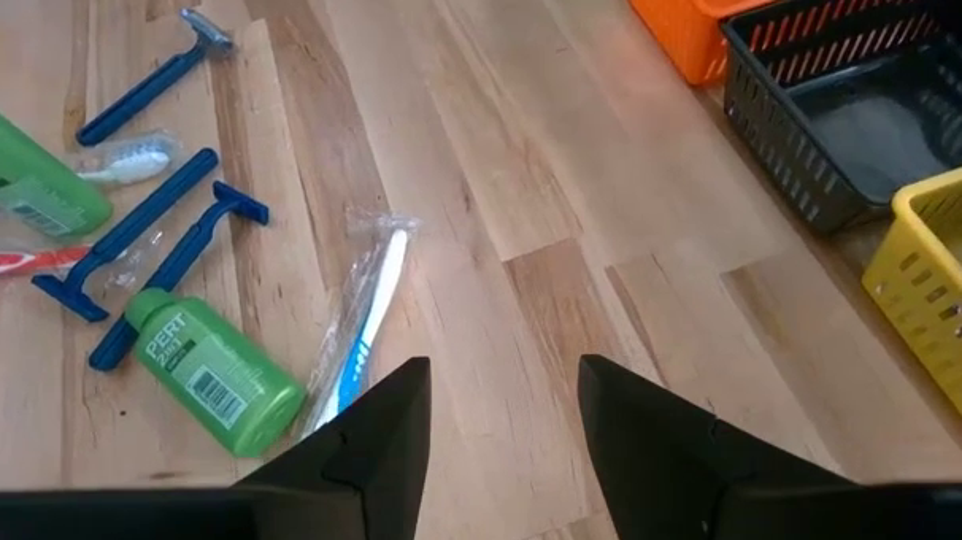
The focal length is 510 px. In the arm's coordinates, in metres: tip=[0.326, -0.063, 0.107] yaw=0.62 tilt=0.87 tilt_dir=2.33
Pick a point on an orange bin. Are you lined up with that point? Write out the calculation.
Orange bin: pixel (702, 61)
Where the gripper would land if lowered straight down: (536, 465)
Error right in the image ≈ 0.099 m
Error up in the image ≈ 0.194 m
Image right, in the arm's axes = (cos(yaw), sin(yaw)) = (cos(0.62), sin(0.62)) = (0.814, 0.581)
Image up, in the arm's axes = (-sin(yaw), cos(yaw)) = (-0.581, 0.814)
Move = error right × image right + error up × image up = 0.099 × (0.814, 0.581) + 0.194 × (-0.581, 0.814) = (-0.032, 0.215) m
Target = tip + move = (0.326, -0.063) + (-0.032, 0.215) = (0.294, 0.152) m
Length of the move = √((-0.032)² + 0.215²) = 0.217 m
Lined up (within 0.02 m)? 0.217 ≥ 0.02, so no
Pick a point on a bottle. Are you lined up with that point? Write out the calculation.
Bottle: pixel (243, 397)
Where the gripper would land if lowered straight down: (536, 465)
Error right in the image ≈ -0.119 m
Error up in the image ≈ 0.023 m
Image right, in the arm's axes = (cos(yaw), sin(yaw)) = (cos(0.62), sin(0.62)) = (0.814, 0.581)
Image up, in the arm's axes = (-sin(yaw), cos(yaw)) = (-0.581, 0.814)
Move = error right × image right + error up × image up = -0.119 × (0.814, 0.581) + 0.023 × (-0.581, 0.814) = (-0.110, -0.050) m
Target = tip + move = (0.326, -0.063) + (-0.110, -0.050) = (0.216, -0.113) m
Length of the move = √((-0.110)² + (-0.050)²) = 0.121 m
Lined up (within 0.02 m)? 0.121 ≥ 0.02, so no
